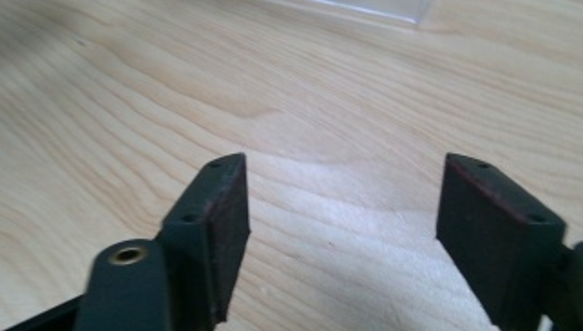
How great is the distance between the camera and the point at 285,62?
0.21m

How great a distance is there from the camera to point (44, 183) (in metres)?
0.18

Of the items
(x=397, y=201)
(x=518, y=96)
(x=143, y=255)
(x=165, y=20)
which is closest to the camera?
(x=143, y=255)

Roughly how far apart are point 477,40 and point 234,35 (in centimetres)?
13.5

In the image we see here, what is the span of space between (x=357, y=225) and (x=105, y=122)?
13.7 centimetres

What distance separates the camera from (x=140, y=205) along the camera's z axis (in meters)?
0.17

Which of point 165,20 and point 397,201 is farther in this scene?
point 165,20

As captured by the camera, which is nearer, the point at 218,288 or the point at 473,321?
the point at 218,288

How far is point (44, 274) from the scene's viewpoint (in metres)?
0.16

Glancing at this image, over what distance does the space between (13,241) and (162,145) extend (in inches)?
2.84

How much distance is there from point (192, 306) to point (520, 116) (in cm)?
16.4

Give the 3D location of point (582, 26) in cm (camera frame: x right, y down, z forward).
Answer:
(15.5, -7.4, 20.0)

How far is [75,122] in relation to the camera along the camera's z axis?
0.670ft

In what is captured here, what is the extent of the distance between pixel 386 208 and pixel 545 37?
13.6cm

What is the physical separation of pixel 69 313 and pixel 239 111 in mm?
138

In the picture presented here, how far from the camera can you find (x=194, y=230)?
0.231 feet

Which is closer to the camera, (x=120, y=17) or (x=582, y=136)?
(x=582, y=136)

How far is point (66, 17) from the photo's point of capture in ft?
0.86

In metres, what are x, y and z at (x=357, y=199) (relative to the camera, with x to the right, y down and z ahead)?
(0.027, 0.014, 0.158)

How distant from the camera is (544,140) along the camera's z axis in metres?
0.16

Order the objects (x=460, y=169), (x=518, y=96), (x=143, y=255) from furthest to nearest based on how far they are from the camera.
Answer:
(x=518, y=96) → (x=460, y=169) → (x=143, y=255)

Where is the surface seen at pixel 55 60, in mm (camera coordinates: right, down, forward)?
(-139, -62, 236)

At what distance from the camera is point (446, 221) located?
0.329 ft
